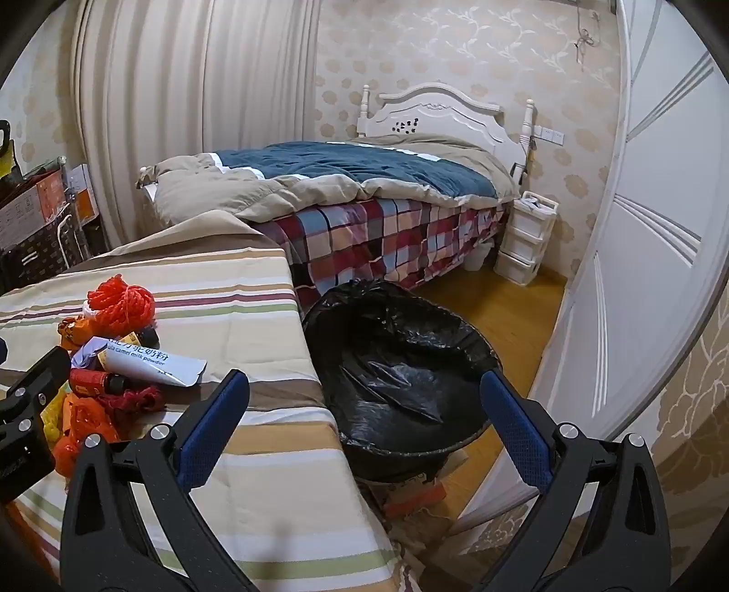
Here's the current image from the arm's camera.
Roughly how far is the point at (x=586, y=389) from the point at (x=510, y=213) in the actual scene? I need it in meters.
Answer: 1.47 metres.
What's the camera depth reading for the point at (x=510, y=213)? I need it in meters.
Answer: 1.55 metres.
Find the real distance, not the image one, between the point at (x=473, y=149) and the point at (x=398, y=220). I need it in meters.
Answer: 1.25 metres.
